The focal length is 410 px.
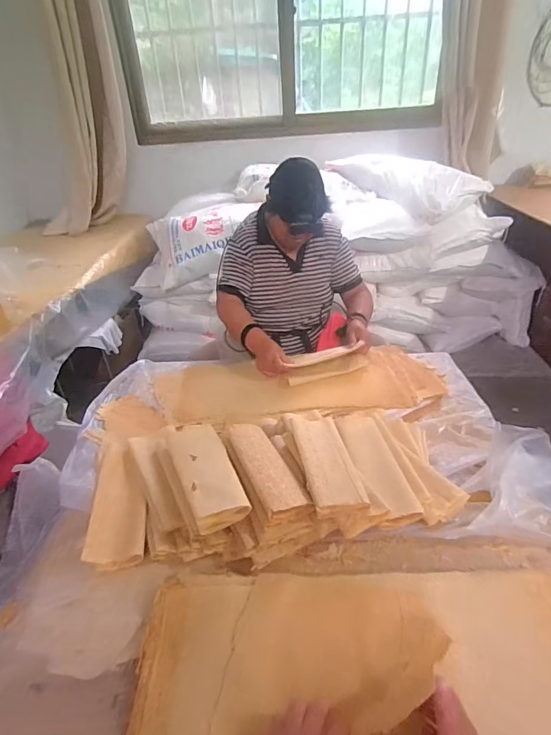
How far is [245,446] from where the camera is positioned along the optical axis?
0.86m

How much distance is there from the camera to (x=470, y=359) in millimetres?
2182

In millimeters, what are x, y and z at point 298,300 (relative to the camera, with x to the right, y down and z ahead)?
(83, -239, 1474)

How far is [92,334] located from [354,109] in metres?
1.96

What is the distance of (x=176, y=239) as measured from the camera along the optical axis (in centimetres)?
207.9

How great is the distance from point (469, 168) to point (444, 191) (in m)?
0.35

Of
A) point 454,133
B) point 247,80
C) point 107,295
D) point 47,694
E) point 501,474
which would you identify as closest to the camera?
point 47,694

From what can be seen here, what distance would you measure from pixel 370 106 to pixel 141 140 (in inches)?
53.11

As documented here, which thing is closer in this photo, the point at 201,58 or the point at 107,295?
the point at 107,295

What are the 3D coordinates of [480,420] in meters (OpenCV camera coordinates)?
(0.511, 0.131, 1.025)

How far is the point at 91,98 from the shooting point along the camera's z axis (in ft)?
7.00

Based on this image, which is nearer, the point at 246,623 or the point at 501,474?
the point at 246,623

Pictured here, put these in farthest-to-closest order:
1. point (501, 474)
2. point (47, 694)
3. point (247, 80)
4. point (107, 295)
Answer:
point (247, 80) → point (107, 295) → point (501, 474) → point (47, 694)

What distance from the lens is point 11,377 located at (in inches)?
45.33

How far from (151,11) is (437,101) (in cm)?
159.4

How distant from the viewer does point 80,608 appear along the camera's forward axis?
693 mm

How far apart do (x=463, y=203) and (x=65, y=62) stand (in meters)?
2.03

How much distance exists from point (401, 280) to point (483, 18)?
1185 mm

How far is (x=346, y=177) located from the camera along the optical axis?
7.484 ft

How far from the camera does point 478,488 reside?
2.820 feet

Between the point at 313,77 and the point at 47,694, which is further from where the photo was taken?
the point at 313,77

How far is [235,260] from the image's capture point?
1.37 meters

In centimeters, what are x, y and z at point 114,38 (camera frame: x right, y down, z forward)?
(-81.6, -167.1, 208.8)
